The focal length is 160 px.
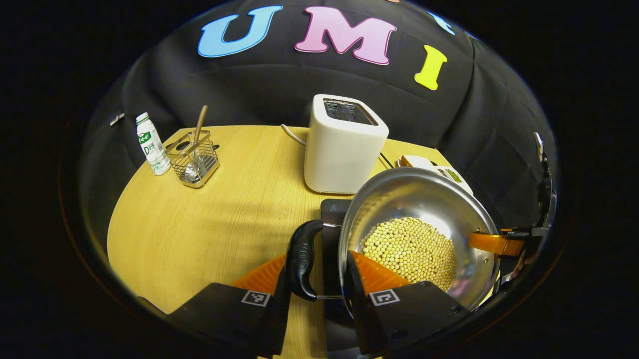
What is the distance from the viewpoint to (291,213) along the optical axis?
28.1 cm

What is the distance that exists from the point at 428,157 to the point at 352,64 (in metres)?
0.478

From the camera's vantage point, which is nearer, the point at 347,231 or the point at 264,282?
the point at 264,282

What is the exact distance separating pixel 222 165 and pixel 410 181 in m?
0.392

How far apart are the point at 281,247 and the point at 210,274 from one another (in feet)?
0.445

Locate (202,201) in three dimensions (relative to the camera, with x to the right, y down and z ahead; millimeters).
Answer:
(-239, 42, 253)

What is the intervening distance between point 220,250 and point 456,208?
40.1 cm

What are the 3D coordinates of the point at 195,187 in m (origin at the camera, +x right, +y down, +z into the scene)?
(-0.275, 0.012, 0.268)

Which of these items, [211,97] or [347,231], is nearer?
[347,231]

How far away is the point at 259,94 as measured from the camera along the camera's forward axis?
1.578ft

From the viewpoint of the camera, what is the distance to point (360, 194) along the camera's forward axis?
0.160 m

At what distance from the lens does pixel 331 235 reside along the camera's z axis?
0.202m

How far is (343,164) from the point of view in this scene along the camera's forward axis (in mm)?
257

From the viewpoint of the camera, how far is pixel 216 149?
373 millimetres

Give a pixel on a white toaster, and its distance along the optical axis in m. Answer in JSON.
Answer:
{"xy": [344, 144], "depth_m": 0.226}

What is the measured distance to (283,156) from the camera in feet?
1.298

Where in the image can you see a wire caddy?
(194, 159)

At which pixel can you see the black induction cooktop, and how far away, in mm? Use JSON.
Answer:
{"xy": [332, 209], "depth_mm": 240}

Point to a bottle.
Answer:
(150, 152)

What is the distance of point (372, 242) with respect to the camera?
192mm

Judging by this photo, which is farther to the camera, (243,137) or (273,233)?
(243,137)

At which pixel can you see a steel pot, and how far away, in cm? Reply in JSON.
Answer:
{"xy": [414, 194], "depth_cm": 22.0}
